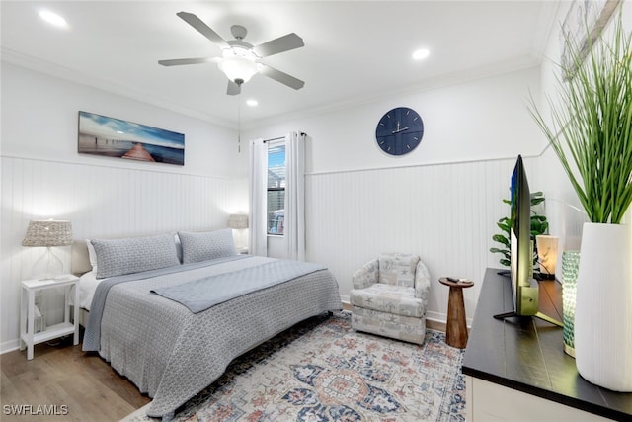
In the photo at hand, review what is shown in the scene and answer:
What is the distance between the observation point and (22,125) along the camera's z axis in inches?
105

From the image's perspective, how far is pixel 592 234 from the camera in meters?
0.74

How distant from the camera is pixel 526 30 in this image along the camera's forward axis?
231 cm

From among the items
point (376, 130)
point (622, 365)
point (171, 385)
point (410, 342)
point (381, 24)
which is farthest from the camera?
point (376, 130)

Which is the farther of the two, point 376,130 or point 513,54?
point 376,130

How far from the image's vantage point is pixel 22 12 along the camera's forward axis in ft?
6.82

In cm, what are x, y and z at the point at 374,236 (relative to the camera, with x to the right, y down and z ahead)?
(74, 32, 358)

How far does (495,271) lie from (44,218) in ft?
13.7

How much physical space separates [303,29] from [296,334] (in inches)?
109

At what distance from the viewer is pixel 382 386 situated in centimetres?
203

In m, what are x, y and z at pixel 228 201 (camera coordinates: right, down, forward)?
(-1.46, -0.16, 4.73)

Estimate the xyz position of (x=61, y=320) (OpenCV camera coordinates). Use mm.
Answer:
(-2570, 1108, 2863)

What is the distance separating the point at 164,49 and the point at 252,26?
94 cm

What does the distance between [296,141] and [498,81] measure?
2.47 m

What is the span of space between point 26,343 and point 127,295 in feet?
3.86

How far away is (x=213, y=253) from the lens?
12.2ft

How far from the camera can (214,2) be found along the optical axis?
1.97 m

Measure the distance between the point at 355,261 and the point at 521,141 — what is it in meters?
2.22

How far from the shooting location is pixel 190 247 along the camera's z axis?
11.6ft

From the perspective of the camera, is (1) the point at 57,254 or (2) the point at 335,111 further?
(2) the point at 335,111

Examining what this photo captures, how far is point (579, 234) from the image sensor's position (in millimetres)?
1518

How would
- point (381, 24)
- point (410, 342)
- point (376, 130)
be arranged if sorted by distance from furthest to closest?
1. point (376, 130)
2. point (410, 342)
3. point (381, 24)

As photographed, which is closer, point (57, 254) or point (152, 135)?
point (57, 254)
